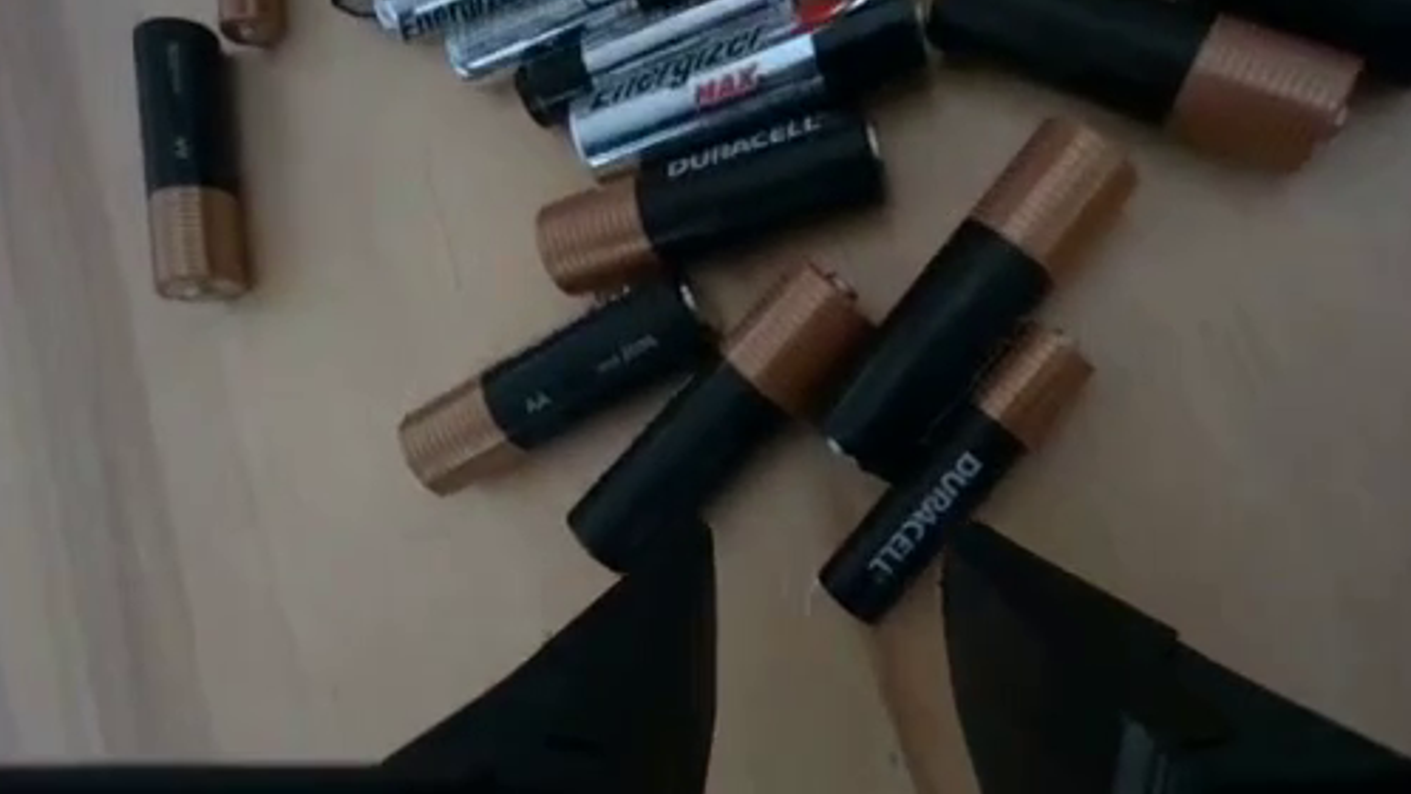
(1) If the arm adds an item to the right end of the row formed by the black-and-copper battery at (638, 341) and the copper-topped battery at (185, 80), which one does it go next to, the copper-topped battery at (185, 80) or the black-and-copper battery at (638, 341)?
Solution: the black-and-copper battery
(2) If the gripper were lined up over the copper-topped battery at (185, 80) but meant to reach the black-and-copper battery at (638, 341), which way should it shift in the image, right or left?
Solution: right
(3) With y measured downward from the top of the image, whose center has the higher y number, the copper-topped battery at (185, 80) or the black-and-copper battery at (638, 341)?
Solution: the black-and-copper battery
